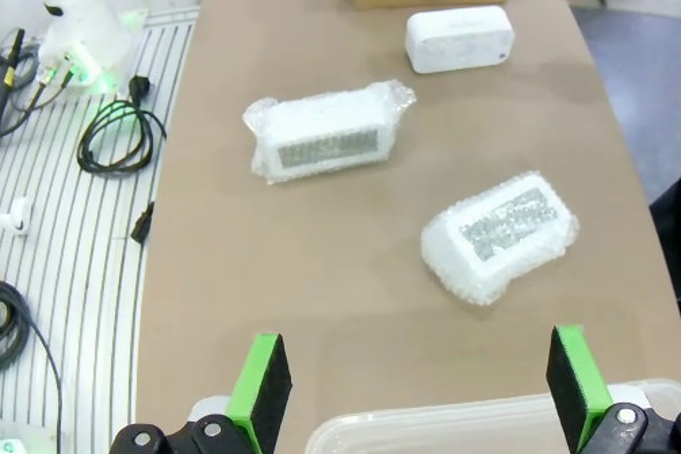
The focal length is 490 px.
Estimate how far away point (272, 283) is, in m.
0.50
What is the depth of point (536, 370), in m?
0.47
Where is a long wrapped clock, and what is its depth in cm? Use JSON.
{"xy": [322, 130], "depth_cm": 49.9}
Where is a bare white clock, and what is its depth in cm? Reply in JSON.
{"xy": [459, 38], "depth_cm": 59.7}
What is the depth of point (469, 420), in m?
0.36
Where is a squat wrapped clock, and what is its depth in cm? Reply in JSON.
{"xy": [501, 231], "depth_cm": 46.8}
